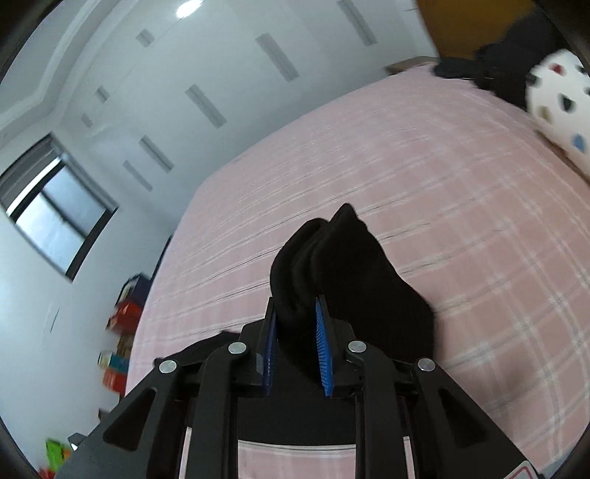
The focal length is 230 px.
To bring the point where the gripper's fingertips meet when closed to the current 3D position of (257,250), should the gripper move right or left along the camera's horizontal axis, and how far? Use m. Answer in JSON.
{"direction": "left", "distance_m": 0.109}

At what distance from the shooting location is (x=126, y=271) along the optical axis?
7.256 ft

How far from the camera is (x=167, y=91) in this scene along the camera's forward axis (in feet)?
5.153

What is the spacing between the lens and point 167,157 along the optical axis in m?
2.129

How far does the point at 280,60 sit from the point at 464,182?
2023 millimetres

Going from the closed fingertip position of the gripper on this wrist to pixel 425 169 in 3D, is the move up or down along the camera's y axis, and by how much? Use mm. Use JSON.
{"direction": "up", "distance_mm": 213}

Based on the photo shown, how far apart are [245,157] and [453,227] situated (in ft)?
4.134

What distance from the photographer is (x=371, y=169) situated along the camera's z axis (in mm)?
549

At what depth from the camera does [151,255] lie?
8.568ft

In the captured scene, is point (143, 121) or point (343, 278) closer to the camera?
point (343, 278)

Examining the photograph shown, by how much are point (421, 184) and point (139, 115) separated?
265.5 cm

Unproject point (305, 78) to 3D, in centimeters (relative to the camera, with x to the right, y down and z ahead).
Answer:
(6.5, -156.7, 169.6)

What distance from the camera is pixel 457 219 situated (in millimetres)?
331

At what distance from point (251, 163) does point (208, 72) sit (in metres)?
1.360

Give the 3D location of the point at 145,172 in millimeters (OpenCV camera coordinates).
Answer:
(-1877, -904, 2200)

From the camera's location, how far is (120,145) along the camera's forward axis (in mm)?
1848

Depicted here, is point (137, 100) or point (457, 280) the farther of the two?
point (137, 100)

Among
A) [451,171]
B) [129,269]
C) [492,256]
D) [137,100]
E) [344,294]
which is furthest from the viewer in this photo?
[129,269]

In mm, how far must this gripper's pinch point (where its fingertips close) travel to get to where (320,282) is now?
20

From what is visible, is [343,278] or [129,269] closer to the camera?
[343,278]

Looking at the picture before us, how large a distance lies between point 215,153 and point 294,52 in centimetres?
133.8

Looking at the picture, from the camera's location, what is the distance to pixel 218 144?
211.9 centimetres

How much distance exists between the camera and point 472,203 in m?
0.326

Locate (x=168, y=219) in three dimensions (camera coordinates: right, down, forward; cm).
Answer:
(-179.5, -36.4, 275.4)

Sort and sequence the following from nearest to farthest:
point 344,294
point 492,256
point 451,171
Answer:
point 344,294
point 492,256
point 451,171

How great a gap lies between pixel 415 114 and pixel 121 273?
3.098 m

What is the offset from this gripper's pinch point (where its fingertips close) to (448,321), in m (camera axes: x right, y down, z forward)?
(0.208, 0.069, 0.123)
